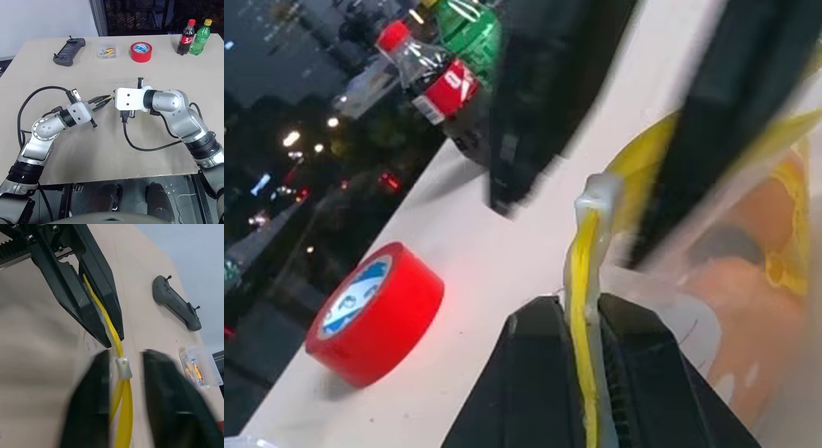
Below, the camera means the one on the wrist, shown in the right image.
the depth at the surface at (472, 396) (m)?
0.072 metres

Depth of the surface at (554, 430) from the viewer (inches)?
2.5 inches

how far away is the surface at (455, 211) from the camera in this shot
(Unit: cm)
57.8 centimetres

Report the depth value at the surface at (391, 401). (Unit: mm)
397 millimetres

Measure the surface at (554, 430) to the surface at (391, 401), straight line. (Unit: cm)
35.8 centimetres

